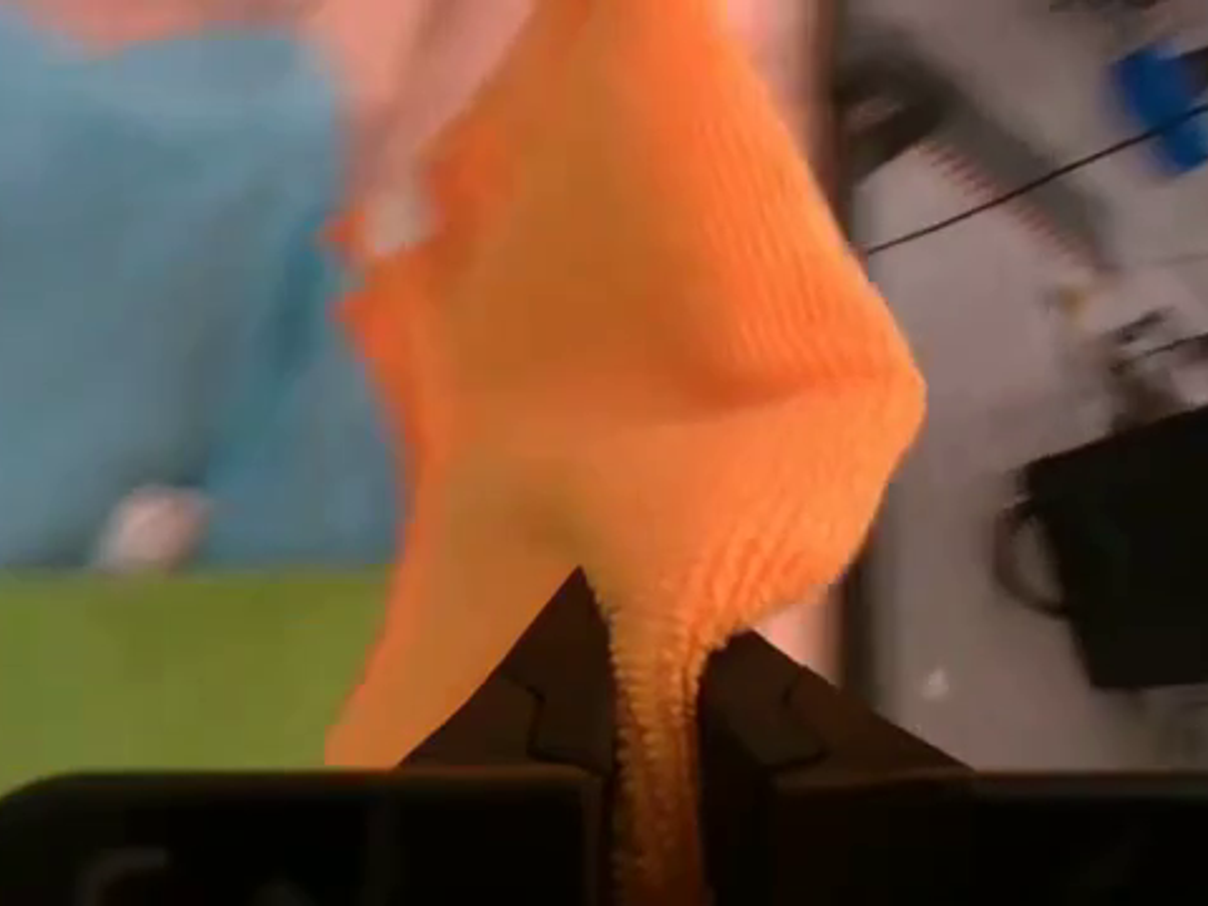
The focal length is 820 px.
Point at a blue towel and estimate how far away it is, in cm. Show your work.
Pixel: (54, 338)
Endpoints: (79, 61), (79, 564)
Apparent size = 564 - 61 = 503 px
True size ≈ 14.0 cm
Distance from the camera = focal length * true size / apparent size = 820 * 14.0 / 503 = 22.8 cm
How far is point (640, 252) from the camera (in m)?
0.135
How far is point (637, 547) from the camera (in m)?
0.103
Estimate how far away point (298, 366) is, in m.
0.259
